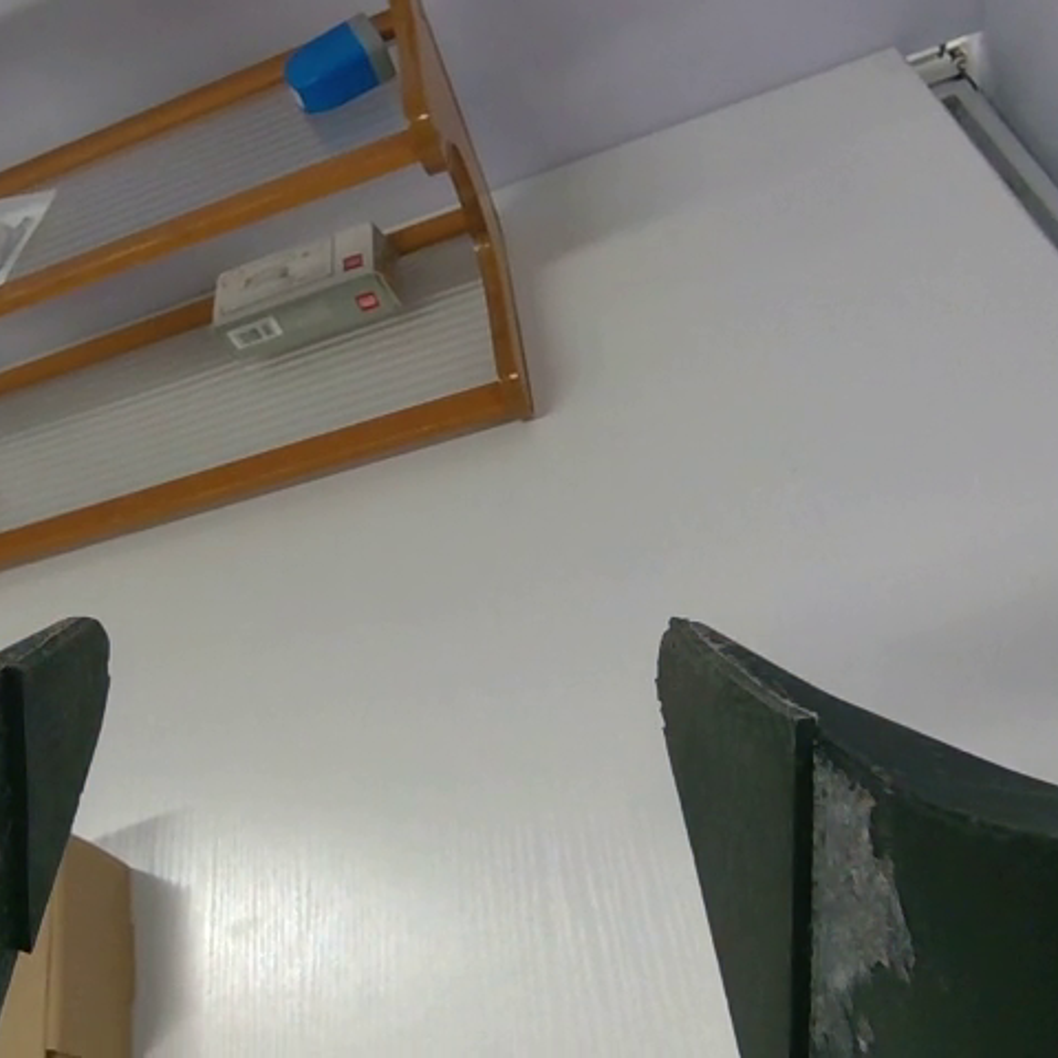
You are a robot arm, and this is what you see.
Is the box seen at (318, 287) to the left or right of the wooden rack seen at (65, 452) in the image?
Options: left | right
right
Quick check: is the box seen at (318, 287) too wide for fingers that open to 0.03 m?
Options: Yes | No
Yes
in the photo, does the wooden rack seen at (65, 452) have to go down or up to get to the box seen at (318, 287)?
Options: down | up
up
